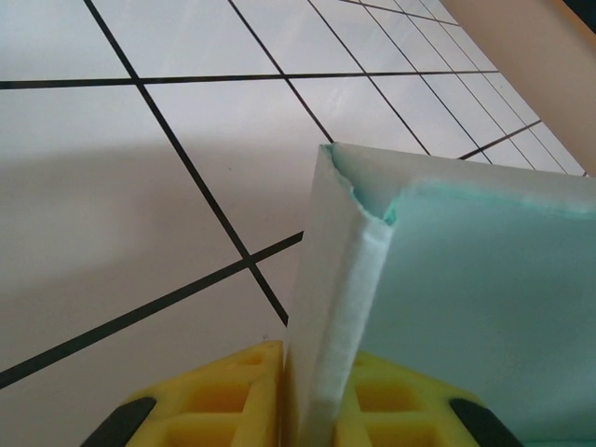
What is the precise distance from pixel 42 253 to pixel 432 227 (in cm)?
11.6

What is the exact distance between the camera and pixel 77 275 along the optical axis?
117mm

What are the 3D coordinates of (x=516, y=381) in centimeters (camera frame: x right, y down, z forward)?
(7.9, 5.6, 13.2)

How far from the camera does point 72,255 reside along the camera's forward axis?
11.9 cm

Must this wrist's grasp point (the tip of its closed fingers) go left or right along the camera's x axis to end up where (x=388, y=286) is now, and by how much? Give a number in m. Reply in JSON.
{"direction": "right", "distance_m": 0.023}

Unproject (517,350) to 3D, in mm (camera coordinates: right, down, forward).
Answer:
(74, 42, 122)

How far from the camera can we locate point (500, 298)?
4.25 inches

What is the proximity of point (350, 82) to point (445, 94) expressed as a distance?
15.8cm

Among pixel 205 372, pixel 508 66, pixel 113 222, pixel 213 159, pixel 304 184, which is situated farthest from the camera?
pixel 508 66

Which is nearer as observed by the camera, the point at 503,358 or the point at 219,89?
the point at 503,358

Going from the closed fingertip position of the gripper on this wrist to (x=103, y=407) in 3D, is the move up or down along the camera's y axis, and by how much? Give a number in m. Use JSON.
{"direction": "down", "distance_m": 0.017}

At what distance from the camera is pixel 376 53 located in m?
0.343

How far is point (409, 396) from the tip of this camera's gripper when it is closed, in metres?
0.031

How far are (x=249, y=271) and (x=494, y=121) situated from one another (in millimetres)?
405

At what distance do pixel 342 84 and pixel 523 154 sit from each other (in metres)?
0.275

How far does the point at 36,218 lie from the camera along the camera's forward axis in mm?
119

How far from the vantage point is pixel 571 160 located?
0.529 m

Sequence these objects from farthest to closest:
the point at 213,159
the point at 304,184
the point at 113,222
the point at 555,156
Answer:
the point at 555,156 → the point at 304,184 → the point at 213,159 → the point at 113,222

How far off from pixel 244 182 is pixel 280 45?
0.445ft

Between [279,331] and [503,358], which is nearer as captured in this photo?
[503,358]

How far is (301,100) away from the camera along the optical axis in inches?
9.31

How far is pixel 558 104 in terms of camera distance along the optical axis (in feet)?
1.918

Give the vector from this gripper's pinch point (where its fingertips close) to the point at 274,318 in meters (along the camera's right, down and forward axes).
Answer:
(-0.010, 0.003, 0.052)

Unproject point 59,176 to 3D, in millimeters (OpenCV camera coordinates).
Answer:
(-84, -17, 129)

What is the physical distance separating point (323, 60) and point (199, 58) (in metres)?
0.112

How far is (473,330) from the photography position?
11.3cm

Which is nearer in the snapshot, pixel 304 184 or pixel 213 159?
pixel 213 159
